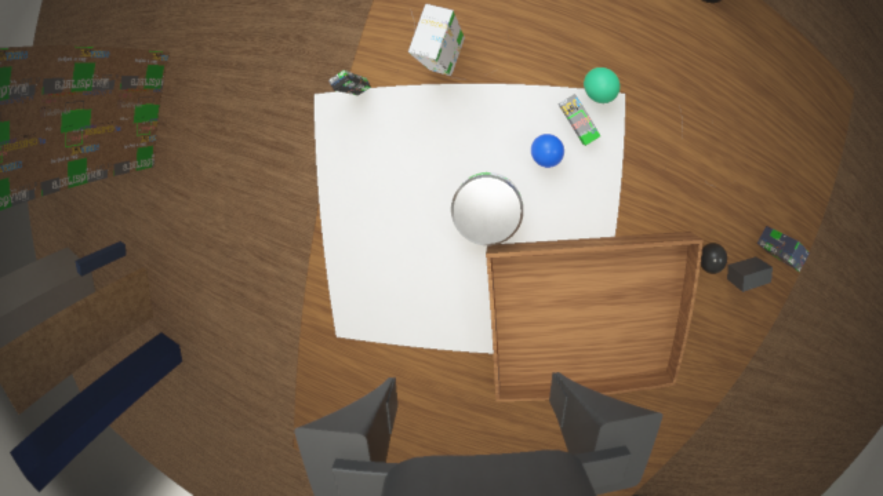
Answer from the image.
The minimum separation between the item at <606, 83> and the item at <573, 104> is 1.1 cm.
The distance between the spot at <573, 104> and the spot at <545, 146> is 6.5 cm.
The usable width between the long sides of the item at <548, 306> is 22.3 cm.
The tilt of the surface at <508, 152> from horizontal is 0°.
